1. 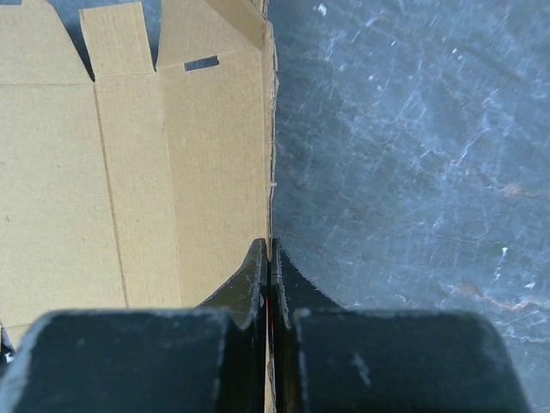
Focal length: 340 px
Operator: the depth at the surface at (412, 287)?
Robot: 29.9 cm
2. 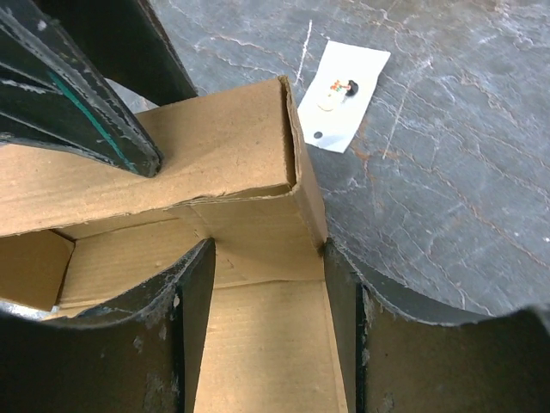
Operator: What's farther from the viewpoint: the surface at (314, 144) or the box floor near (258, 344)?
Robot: the surface at (314, 144)
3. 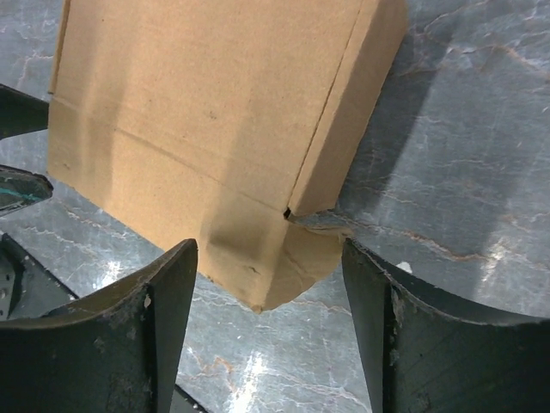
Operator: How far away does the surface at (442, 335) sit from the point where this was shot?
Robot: 6.3 cm
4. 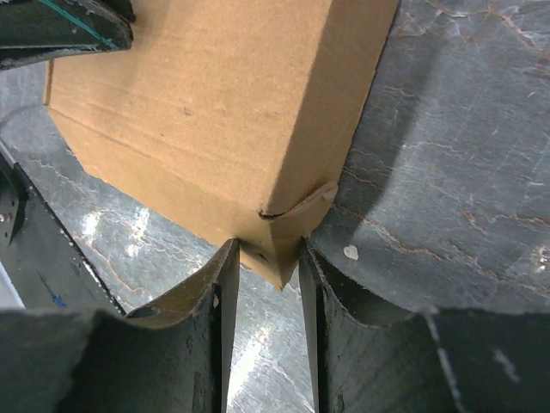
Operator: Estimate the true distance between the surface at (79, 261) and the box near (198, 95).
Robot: 23.0 cm
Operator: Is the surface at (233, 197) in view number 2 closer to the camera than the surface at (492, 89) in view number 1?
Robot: yes
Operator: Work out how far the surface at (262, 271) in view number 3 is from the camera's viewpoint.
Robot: 14.2 cm
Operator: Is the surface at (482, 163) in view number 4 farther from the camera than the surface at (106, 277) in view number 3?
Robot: no
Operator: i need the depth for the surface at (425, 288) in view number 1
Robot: 30.1 cm
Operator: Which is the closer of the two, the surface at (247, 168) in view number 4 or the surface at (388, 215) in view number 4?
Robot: the surface at (247, 168) in view number 4
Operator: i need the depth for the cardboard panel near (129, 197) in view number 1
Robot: 24.8 cm
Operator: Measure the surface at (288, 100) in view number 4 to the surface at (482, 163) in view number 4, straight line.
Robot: 7.5 cm
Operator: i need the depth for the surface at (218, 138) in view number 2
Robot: 12.3 cm
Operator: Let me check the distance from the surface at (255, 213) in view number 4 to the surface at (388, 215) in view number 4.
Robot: 6.0 cm
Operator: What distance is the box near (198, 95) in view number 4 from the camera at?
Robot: 13.0 cm
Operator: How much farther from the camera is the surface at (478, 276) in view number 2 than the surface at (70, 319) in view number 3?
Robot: 9.6 cm
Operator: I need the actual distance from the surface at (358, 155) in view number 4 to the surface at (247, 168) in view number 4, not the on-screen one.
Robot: 5.6 cm
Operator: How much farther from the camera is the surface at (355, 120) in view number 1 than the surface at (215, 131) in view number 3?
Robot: 12.5 cm
